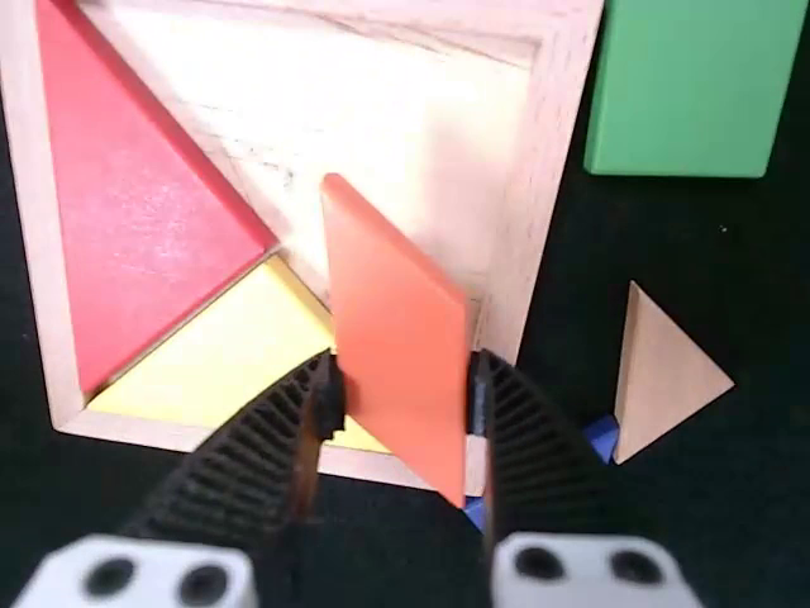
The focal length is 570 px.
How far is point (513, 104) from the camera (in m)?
0.122
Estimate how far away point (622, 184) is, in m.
0.135
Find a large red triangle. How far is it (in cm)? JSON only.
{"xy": [158, 233], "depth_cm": 13.5}
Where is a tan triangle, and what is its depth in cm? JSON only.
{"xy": [671, 379], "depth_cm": 14.3}
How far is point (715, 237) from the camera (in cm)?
13.9
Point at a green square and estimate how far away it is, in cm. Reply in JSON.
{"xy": [692, 76], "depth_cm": 11.3}
